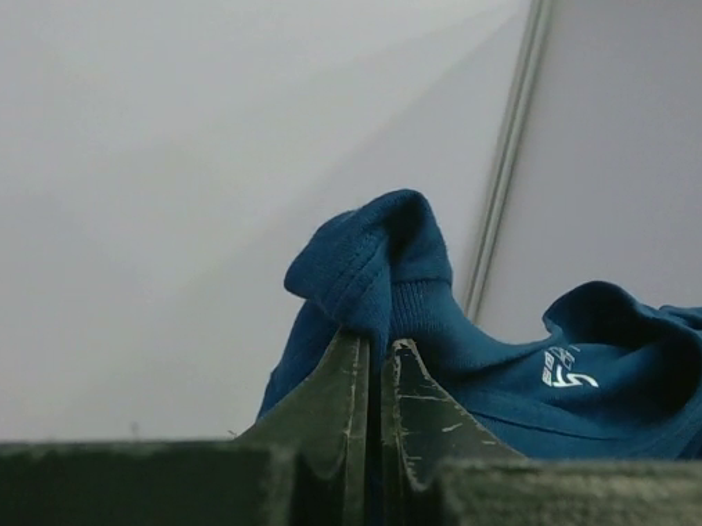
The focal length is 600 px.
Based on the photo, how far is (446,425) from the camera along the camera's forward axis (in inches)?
3.27

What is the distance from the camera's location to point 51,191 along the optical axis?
66.4cm

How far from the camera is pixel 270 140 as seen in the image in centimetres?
80.1

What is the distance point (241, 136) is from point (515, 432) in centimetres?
66.0

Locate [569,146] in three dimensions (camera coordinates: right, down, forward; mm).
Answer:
(378, -202, 1017)

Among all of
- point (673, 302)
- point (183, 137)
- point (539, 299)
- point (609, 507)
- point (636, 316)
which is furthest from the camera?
point (539, 299)

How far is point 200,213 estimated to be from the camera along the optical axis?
2.546 feet

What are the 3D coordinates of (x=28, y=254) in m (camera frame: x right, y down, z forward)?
(-0.355, -0.010, 0.670)

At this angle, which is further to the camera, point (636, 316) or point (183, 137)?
point (183, 137)

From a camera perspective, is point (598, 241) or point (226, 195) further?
point (598, 241)

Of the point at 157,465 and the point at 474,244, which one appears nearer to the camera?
the point at 157,465

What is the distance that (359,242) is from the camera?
14.2cm

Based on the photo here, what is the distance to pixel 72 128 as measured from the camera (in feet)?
2.15

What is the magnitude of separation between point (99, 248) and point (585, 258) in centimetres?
75.1

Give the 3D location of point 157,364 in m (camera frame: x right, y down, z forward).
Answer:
(-0.257, 0.135, 0.804)

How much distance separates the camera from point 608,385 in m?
0.20

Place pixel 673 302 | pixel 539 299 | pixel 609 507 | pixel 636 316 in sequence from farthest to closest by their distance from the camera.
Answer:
pixel 539 299
pixel 673 302
pixel 636 316
pixel 609 507

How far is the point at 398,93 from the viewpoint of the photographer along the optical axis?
2.964 feet

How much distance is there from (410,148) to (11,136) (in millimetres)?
556

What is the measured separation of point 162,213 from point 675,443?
2.129 ft

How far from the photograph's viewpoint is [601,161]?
978 millimetres

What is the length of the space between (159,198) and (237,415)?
1.173 feet

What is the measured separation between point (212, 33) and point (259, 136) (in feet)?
0.46
